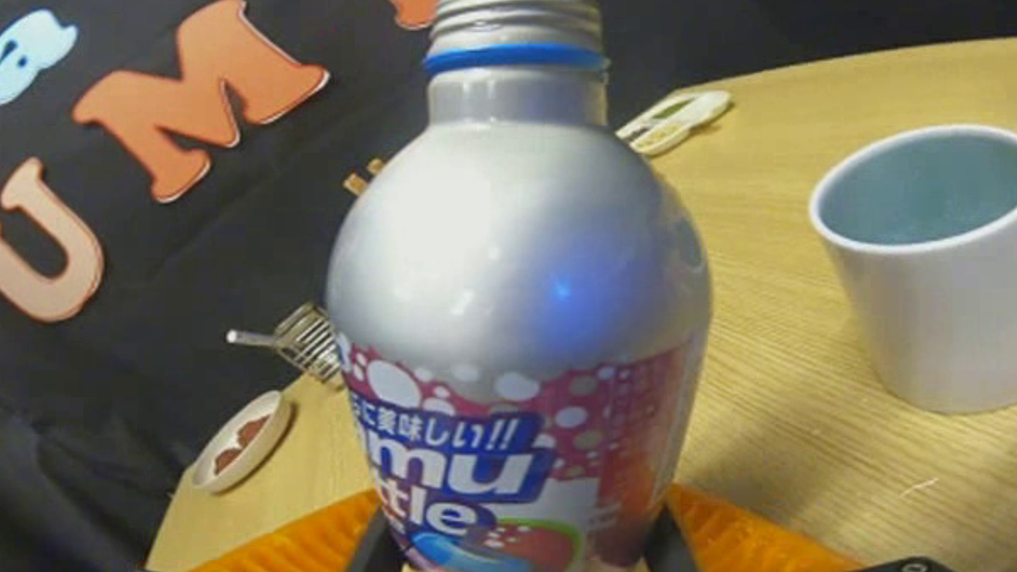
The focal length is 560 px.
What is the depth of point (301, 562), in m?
0.10
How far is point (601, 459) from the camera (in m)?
0.09
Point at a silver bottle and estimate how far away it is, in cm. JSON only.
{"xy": [516, 286], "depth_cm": 7.5}
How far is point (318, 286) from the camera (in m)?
0.75
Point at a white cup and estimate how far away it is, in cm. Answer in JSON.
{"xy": [932, 209], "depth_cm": 15.1}
